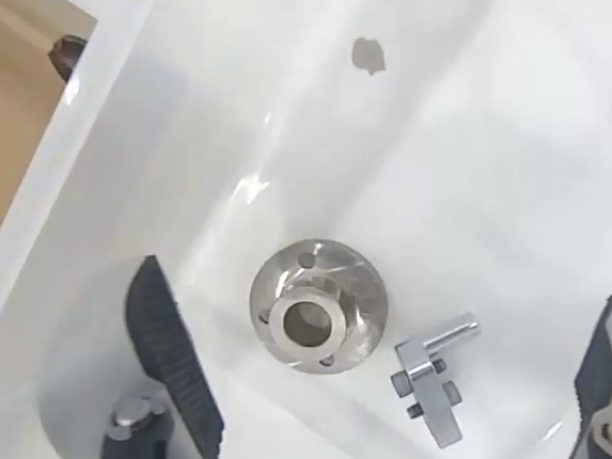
- What's the actual width across the round silver metal flange located at (319, 302)?
- 0.052 m.
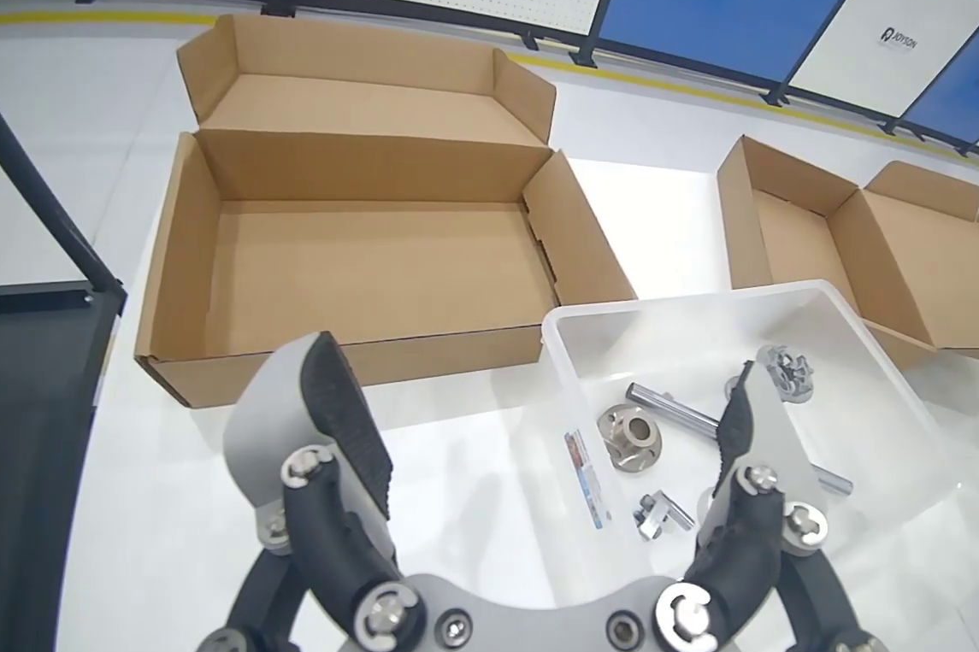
- What's the actual width across the cardboard box located at (377, 188)?
- 0.334 m.
